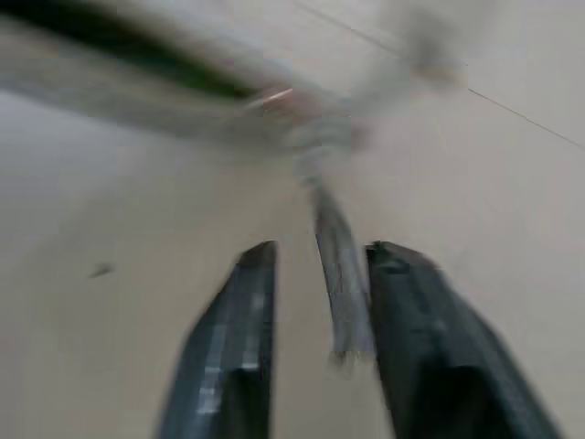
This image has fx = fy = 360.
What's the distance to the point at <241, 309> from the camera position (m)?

0.068 m

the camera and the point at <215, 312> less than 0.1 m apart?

Yes

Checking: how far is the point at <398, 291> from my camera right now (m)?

0.072 m

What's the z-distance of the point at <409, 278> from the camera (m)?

0.074 m

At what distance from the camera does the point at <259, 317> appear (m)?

0.067 m

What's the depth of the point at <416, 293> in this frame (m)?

0.070 m

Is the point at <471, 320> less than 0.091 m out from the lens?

Yes

